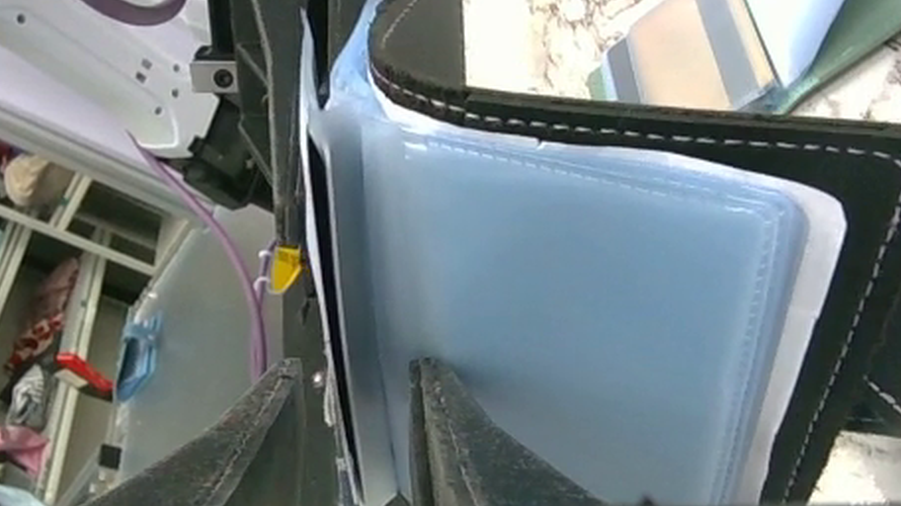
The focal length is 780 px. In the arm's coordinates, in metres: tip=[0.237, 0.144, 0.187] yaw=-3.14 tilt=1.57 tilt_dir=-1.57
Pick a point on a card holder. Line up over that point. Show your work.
Card holder: at (884, 170)
Where the gripper would land: (361, 376)
Gap right in the picture ≈ 0.091 m
Gap up in the picture ≈ -0.015 m, ignoring height (the point only appears above the landing spot because of the viewpoint)
Picture right, in the arm's axes = (cos(yaw), sin(yaw)) = (cos(-3.14), sin(-3.14)) = (-1.000, -0.002)
Picture up, in the arm's axes = (-sin(yaw), cos(yaw)) = (0.002, -1.000)
Move = gap right * picture right + gap up * picture up = 0.091 * (-1.000, -0.002) + (-0.015) * (0.002, -1.000) = (-0.091, 0.015) m
New position = tip + move = (0.237, 0.144) + (-0.091, 0.015) = (0.146, 0.159) m
Length of the move = sqrt((-0.091)^2 + 0.015^2) = 0.092 m
Lined up to begin with (within 0.02 m)? 0.092 >= 0.02, so no
